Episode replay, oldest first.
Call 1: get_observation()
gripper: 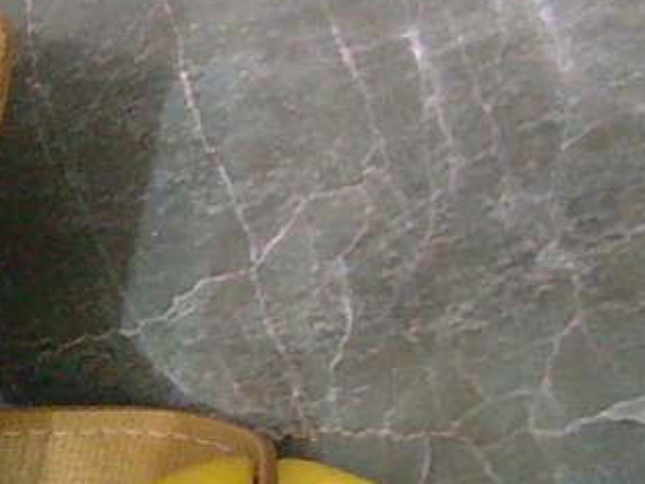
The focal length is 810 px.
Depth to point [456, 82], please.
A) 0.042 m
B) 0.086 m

B)

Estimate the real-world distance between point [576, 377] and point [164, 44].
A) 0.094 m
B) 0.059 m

B)

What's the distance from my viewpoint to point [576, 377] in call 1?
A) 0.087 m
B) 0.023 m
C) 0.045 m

A)

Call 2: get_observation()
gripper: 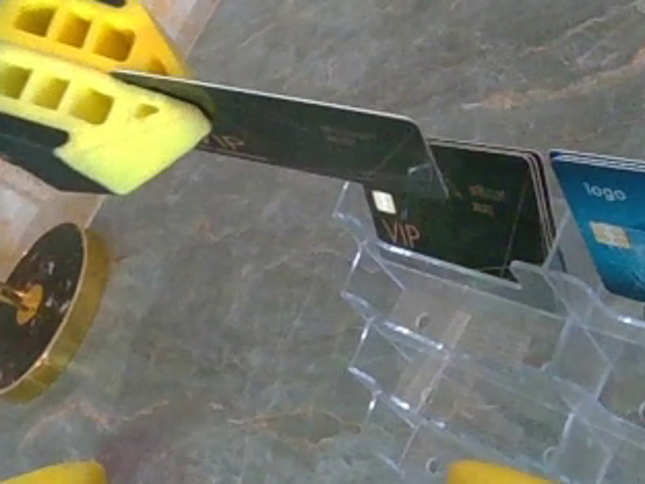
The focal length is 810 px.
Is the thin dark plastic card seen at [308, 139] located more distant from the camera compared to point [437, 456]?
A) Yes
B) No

B)

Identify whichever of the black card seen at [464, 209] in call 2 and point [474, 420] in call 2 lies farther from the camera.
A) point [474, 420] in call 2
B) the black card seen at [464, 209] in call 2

A)

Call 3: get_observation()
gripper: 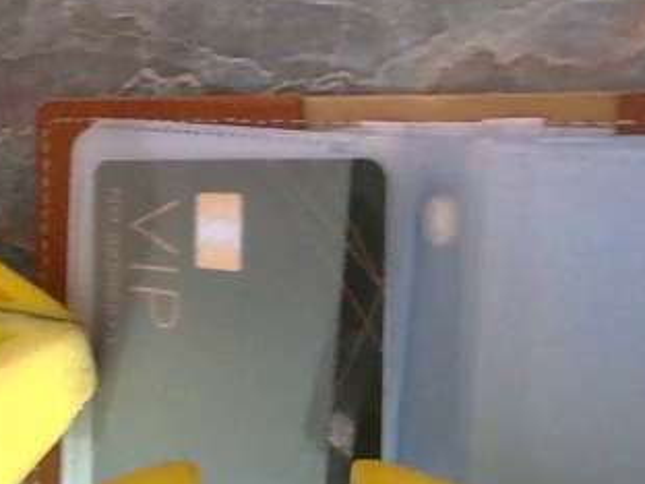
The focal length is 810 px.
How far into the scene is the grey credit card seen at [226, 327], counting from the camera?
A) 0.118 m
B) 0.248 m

A)

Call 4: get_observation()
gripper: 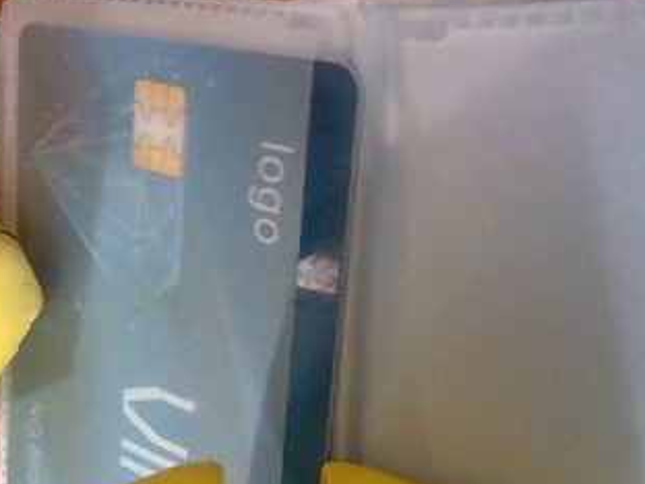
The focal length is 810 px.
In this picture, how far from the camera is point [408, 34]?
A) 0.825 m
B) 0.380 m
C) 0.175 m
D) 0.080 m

D)

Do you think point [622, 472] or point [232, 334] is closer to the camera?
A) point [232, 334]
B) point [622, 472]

B)

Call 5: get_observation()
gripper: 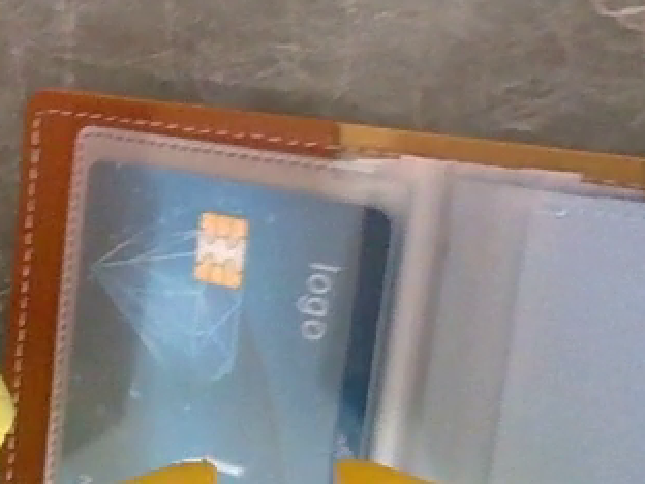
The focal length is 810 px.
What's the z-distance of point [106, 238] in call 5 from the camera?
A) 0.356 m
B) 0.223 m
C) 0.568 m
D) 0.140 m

D)

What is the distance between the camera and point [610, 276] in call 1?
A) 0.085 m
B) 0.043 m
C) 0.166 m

A)

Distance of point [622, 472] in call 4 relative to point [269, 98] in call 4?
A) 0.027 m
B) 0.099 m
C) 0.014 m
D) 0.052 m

D)

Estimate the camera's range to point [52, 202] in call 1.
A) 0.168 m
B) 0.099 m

B)

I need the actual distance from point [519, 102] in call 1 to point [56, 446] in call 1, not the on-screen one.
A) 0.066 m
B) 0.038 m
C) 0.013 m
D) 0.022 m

A)

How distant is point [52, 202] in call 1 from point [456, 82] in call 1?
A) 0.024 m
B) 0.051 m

B)

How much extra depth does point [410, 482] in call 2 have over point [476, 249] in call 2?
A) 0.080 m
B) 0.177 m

A)

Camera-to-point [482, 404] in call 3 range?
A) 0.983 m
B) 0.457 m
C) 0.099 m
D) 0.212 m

C)

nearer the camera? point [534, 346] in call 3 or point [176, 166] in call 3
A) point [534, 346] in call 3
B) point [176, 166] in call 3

A)

